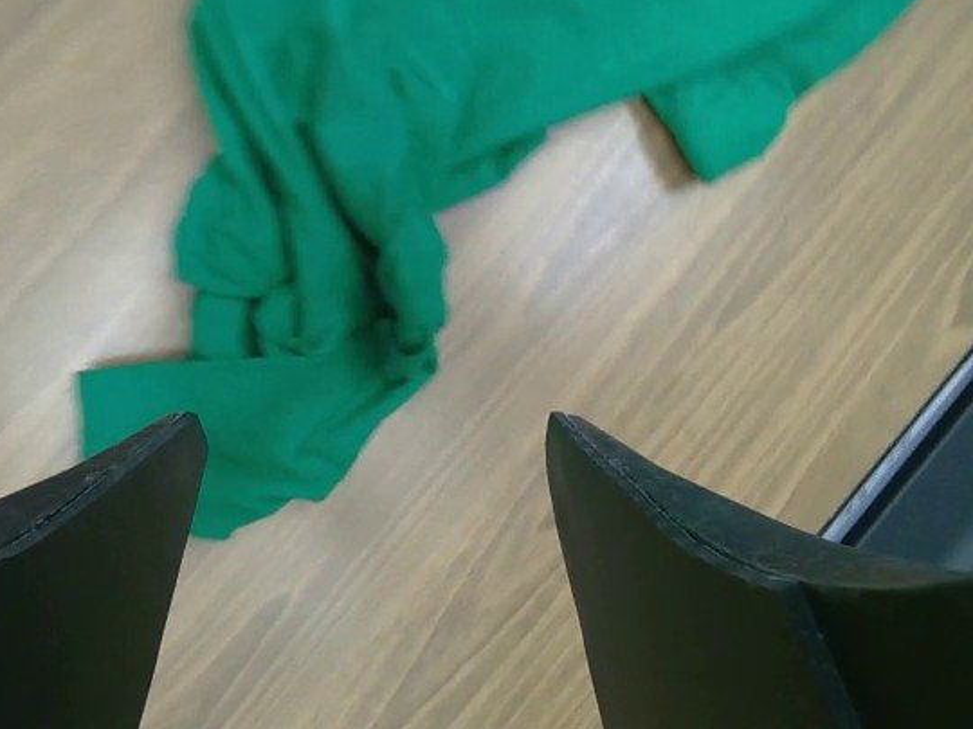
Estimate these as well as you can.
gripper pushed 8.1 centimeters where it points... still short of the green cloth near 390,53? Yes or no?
Yes.
